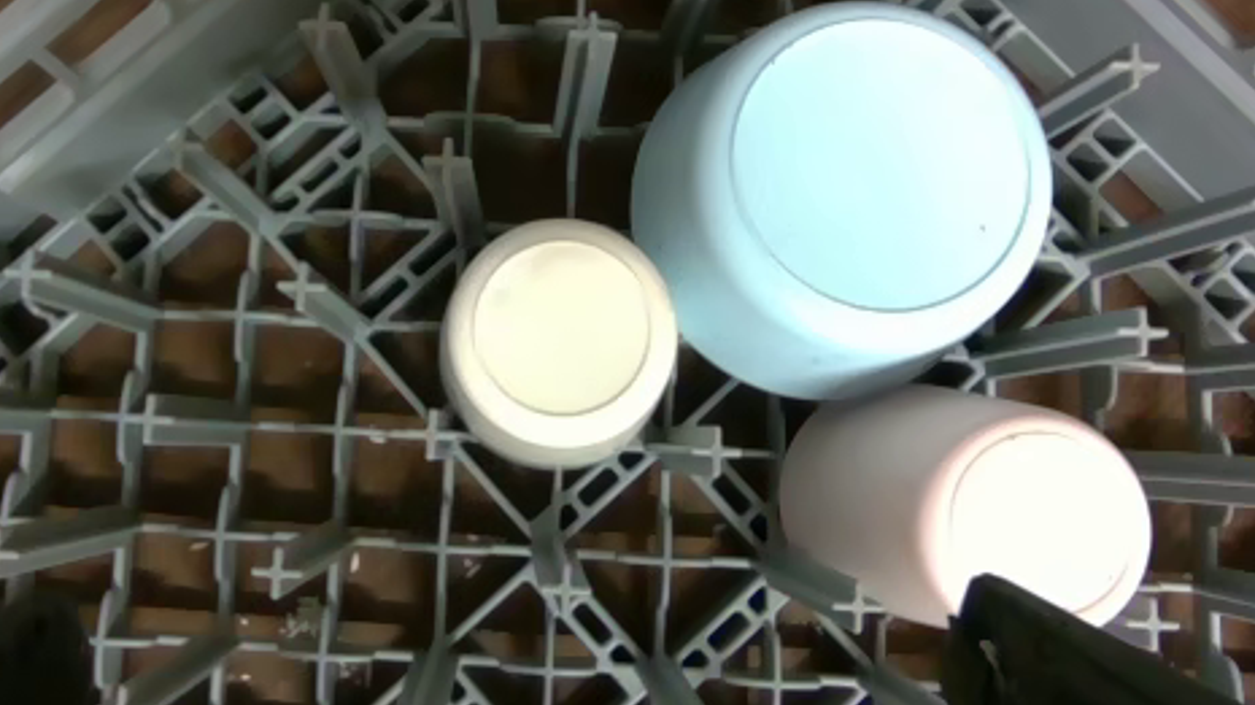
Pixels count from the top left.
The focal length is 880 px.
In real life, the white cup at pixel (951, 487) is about 10.2 cm long.
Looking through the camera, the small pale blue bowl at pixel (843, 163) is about 23.2 cm away.
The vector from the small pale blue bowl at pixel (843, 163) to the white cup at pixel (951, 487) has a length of 8.8 cm.
